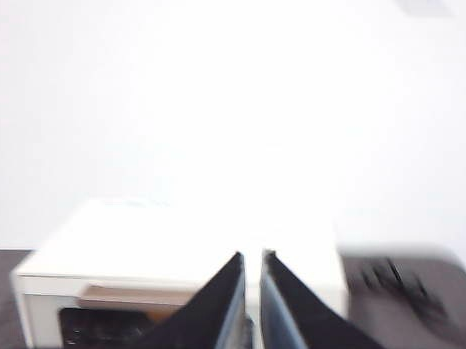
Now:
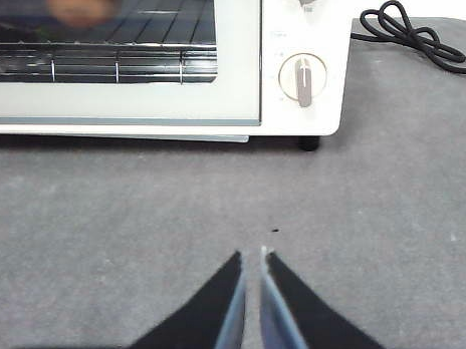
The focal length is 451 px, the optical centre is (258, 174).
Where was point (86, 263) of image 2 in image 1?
out of view
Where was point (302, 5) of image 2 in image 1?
hidden
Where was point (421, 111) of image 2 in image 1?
out of view
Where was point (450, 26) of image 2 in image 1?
[439, 270]
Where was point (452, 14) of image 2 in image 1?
[440, 259]
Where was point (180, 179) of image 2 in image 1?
out of view
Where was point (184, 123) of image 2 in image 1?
out of view
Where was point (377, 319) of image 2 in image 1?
out of view
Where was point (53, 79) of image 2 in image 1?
out of view
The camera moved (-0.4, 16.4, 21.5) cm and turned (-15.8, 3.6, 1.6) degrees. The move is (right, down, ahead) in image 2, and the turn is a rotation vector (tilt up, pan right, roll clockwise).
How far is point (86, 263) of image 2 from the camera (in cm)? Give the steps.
Match in image 1: out of view, so can't triangulate
Estimated depth ~ 28.8 cm
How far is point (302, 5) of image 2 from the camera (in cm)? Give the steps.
Match in image 1: hidden, so can't triangulate
Estimated depth ~ 31.5 cm
